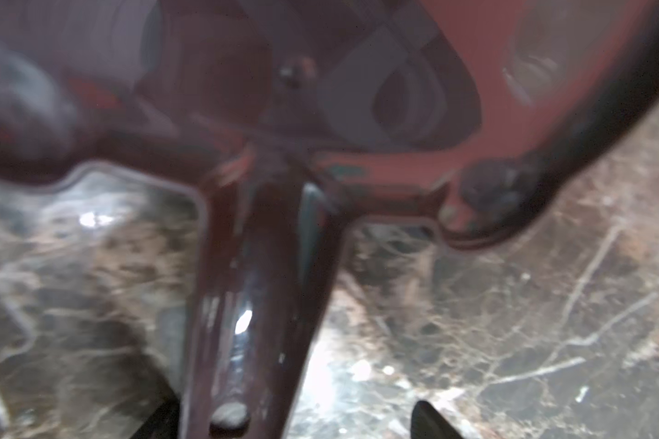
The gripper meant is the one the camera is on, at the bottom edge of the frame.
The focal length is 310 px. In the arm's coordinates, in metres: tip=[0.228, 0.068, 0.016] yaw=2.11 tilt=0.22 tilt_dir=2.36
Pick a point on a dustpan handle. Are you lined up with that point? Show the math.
Dustpan handle: pixel (257, 310)
Spot straight below the gripper: (285, 399)
Offset right in the picture ≈ -0.008 m
Offset up in the picture ≈ 0.034 m
Picture right, in the arm's axes = (cos(yaw), sin(yaw)) = (cos(2.11), sin(2.11)) = (-0.513, 0.858)
Picture up, in the arm's axes = (-sin(yaw), cos(yaw)) = (-0.858, -0.513)
Move = offset right * picture right + offset up * picture up = -0.008 * (-0.513, 0.858) + 0.034 * (-0.858, -0.513) = (-0.025, -0.024) m
Target = tip + move = (0.228, 0.068) + (-0.025, -0.024) = (0.203, 0.044) m
Length of the move = sqrt((-0.025)^2 + (-0.024)^2) = 0.035 m
Lined up (within 0.02 m)? 0.035 >= 0.02, so no
